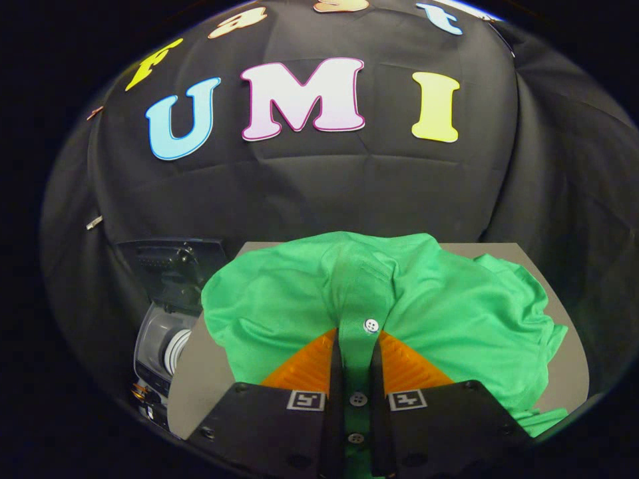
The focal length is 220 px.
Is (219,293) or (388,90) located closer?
(219,293)

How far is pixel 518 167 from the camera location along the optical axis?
45.2 centimetres

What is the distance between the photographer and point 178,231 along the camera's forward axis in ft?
2.403

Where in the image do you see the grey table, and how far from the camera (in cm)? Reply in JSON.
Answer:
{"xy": [201, 372], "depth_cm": 12.9}

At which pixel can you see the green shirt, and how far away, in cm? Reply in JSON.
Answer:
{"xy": [446, 313], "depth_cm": 12.8}

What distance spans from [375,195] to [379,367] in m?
0.631

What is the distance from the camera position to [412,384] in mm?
72

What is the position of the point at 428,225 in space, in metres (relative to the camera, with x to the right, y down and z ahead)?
(0.380, -0.059, 0.700)

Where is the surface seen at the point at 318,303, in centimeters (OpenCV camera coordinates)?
(-0.2, 5.8, 16.7)

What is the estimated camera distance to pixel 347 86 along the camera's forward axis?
47.3 centimetres

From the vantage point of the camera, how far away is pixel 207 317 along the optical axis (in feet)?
0.548

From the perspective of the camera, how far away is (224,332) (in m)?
0.155

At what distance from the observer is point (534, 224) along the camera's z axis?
0.454m

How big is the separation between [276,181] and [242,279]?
19.91 inches

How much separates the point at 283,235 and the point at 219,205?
257 mm

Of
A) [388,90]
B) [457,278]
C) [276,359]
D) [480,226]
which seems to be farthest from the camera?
[480,226]

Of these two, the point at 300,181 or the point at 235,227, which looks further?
the point at 235,227

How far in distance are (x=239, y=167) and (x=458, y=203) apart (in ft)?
2.411

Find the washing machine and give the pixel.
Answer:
(162, 332)

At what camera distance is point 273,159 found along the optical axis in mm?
606
